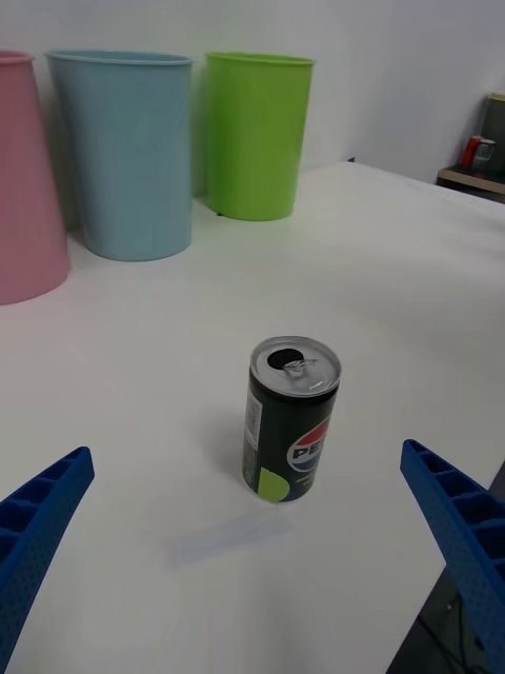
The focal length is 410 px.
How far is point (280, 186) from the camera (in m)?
0.663
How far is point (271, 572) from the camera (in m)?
0.240
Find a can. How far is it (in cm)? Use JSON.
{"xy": [291, 432], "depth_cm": 23.4}
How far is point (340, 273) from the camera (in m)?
0.550
